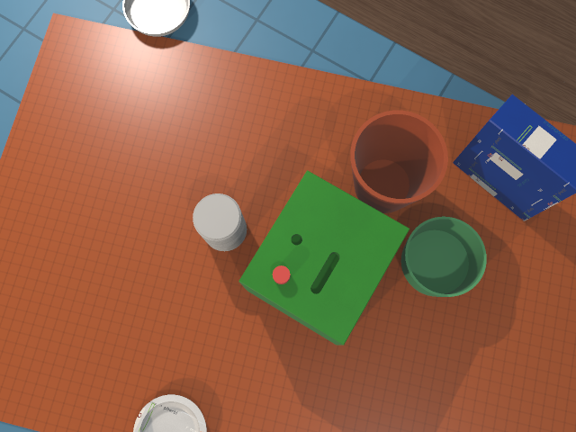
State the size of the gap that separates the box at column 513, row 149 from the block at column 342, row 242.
3 inches.
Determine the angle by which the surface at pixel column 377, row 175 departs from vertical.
90°.
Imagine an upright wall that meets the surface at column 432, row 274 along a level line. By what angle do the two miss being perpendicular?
0°.
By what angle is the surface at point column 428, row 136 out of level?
82°.
